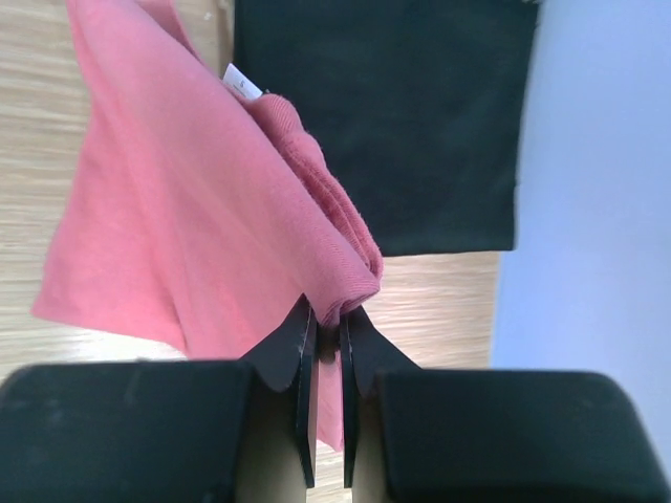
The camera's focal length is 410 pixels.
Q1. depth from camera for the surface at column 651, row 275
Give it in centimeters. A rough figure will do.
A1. 32 cm

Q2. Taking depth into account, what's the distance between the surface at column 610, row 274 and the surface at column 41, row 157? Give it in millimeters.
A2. 450 mm

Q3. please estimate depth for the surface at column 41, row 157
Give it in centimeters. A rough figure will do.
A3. 27 cm

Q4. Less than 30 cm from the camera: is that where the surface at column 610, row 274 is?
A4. no

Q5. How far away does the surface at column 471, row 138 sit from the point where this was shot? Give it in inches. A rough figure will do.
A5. 13 in

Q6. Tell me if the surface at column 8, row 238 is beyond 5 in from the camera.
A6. yes

